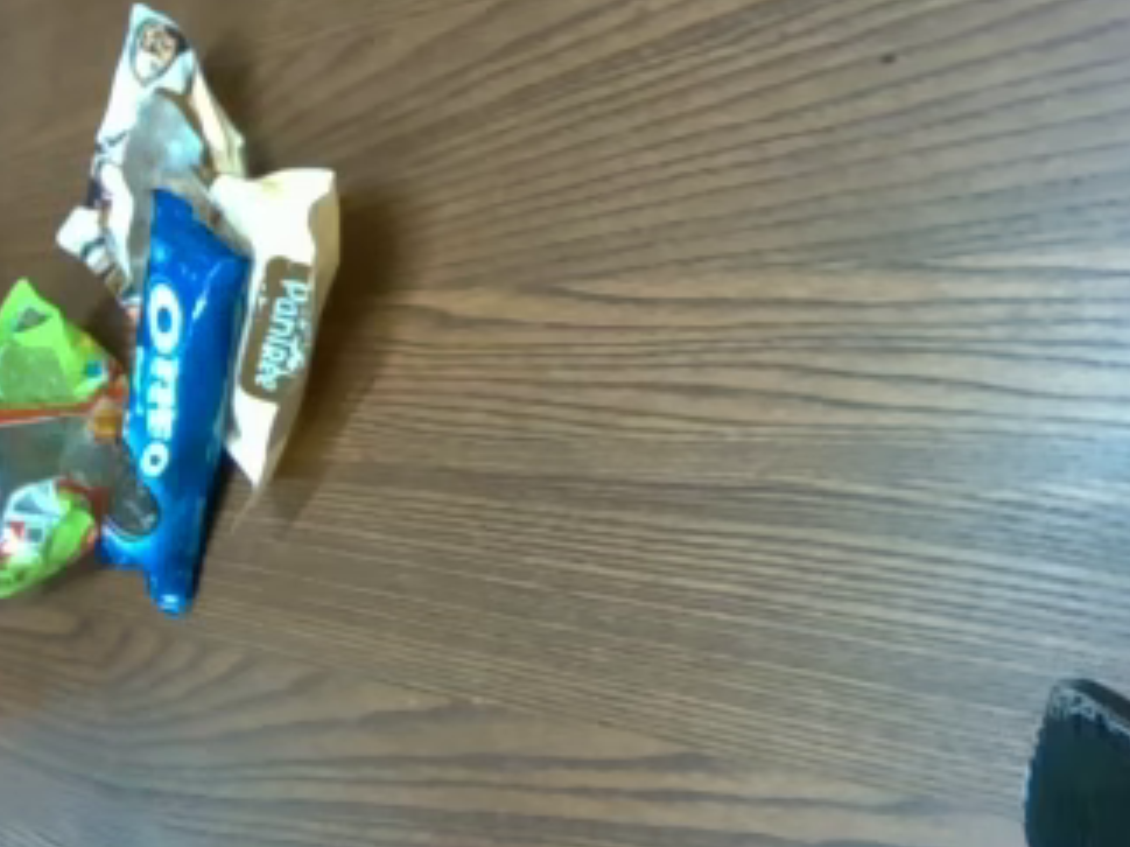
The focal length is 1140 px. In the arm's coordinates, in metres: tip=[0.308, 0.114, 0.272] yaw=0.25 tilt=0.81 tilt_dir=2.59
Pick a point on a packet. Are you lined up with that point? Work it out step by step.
Packet: at (194, 278)
Spot straight below the gripper: (1068, 546)
Offset right in the image ~ -0.314 m
Offset up in the image ~ 0.098 m
Image right, in the arm's axes = (cos(yaw), sin(yaw)) = (cos(0.25), sin(0.25)) = (0.969, 0.247)
Image up, in the arm's axes = (-sin(yaw), cos(yaw)) = (-0.247, 0.969)
Move = offset right * image right + offset up * image up = -0.314 * (0.969, 0.247) + 0.098 * (-0.247, 0.969) = (-0.328, 0.017) m
Target = tip + move = (0.308, 0.114) + (-0.328, 0.017) = (-0.020, 0.131) m
Length of the move = sqrt((-0.328)**2 + 0.017**2) = 0.328 m
Lined up (within 0.02 m)? 0.328 >= 0.02, so no
